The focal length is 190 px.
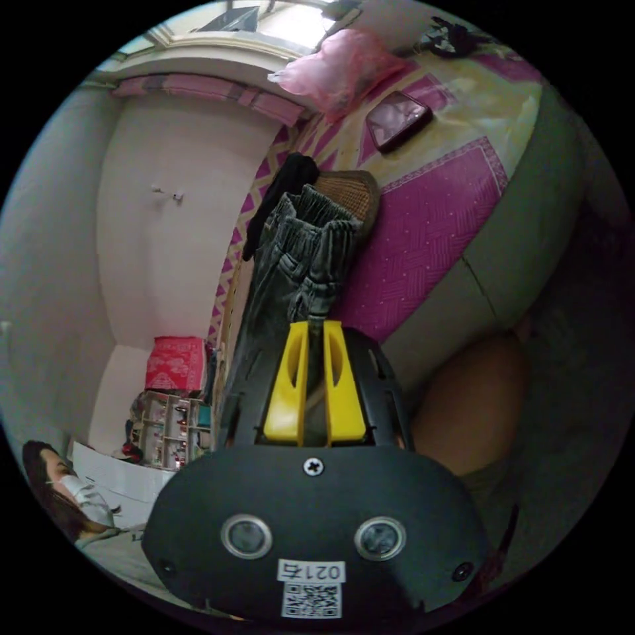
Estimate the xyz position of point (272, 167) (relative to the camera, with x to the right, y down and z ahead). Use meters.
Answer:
(-0.597, -1.959, 1.844)

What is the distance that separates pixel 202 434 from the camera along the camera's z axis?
10.407 feet

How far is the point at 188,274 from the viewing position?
2.77 metres

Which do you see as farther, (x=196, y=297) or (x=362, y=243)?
(x=196, y=297)

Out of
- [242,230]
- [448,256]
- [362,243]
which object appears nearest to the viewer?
[448,256]

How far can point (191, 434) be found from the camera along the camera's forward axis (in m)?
3.12

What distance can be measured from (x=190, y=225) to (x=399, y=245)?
3.14 meters

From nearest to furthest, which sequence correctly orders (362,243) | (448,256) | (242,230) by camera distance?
(448,256) < (362,243) < (242,230)

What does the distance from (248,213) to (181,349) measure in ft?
10.72

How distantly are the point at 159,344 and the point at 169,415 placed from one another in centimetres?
163.5

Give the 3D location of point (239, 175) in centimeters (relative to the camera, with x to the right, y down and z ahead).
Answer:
(-105.8, -192.4, 186.8)

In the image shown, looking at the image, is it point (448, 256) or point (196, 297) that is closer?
point (448, 256)

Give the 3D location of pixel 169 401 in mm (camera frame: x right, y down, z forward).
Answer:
(-3378, 1737, 3219)

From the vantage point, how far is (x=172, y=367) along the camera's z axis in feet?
10.77

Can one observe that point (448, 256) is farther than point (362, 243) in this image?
No

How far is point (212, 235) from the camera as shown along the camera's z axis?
94.58 inches

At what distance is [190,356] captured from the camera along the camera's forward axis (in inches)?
139.84

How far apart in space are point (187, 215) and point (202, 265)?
0.87 meters

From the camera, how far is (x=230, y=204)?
6.985ft

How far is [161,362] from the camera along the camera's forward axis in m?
3.23

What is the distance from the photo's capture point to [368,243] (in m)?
0.34

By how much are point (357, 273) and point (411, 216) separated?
0.15 metres

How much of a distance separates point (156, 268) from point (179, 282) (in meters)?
0.53
